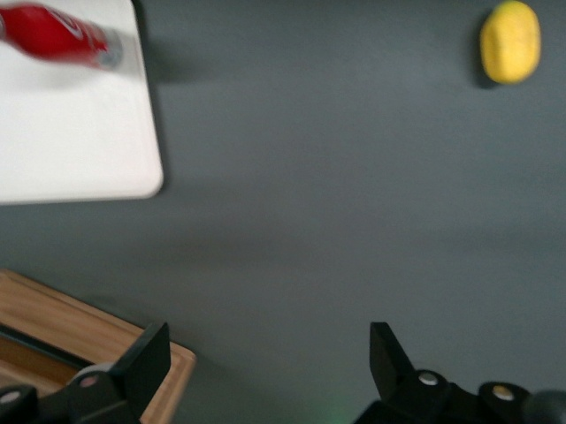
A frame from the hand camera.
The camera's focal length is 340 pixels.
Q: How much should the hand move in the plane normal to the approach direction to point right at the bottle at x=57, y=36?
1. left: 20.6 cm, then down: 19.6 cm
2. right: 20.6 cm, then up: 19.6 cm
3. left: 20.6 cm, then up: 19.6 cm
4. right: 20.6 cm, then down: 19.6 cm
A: 3.
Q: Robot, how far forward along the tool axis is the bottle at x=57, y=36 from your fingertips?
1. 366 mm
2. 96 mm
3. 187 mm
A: 3.
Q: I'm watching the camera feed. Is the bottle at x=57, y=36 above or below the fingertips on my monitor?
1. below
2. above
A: 2.
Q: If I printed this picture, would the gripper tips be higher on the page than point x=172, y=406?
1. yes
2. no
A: 1.
